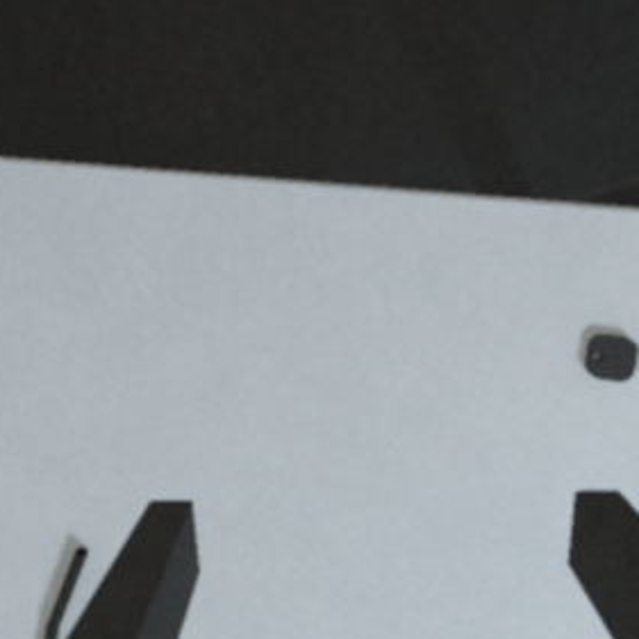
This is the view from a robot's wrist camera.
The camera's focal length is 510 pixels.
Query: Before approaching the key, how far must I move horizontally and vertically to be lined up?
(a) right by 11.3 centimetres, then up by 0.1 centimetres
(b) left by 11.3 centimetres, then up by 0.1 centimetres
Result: (a) right by 11.3 centimetres, then up by 0.1 centimetres
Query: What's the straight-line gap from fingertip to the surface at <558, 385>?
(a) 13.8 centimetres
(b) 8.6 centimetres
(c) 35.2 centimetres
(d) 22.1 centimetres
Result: (a) 13.8 centimetres
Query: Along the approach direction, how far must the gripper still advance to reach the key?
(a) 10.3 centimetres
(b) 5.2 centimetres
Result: (a) 10.3 centimetres
